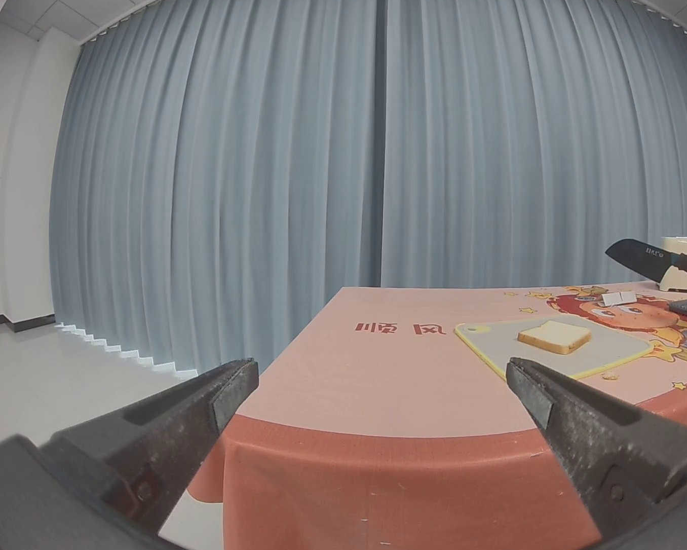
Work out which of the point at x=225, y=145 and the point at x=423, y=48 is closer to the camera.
The point at x=423, y=48
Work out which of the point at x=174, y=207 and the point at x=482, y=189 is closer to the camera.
The point at x=482, y=189
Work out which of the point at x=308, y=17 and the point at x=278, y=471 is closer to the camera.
The point at x=278, y=471
